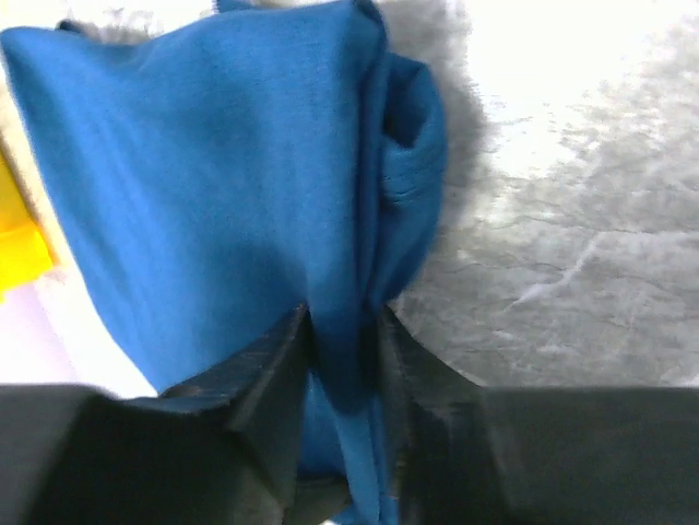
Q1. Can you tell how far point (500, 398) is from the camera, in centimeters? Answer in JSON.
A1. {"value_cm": 3.3}

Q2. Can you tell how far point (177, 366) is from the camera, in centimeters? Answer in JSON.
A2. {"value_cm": 21.6}

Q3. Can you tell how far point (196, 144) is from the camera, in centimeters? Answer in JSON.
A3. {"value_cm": 14.7}

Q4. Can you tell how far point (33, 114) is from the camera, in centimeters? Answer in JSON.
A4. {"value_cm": 20.9}

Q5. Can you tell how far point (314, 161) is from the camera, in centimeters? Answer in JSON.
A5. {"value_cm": 11.7}

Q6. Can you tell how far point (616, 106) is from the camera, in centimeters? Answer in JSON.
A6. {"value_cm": 8.5}

